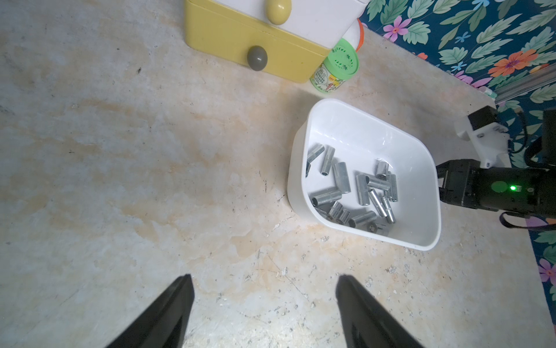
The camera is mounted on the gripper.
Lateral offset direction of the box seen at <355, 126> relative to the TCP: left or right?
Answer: Right, no doubt.
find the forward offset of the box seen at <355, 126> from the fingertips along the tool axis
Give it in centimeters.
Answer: Approximately 24.6 cm.
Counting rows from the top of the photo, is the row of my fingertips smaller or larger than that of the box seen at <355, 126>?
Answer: The row number is larger for the fingertips.
